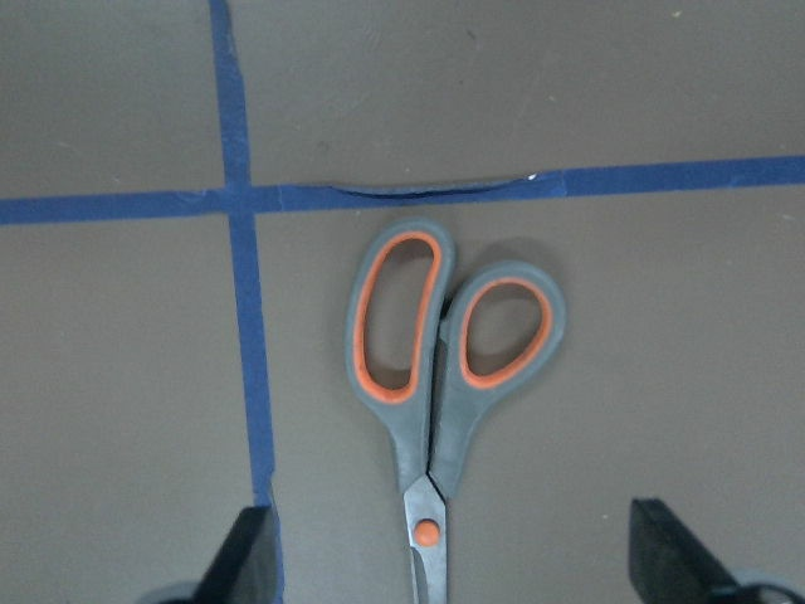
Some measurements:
Along the tool's pointing axis, how far past the tip is the scissors? (Unit: cm) Format: JSON
Answer:
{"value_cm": 6}
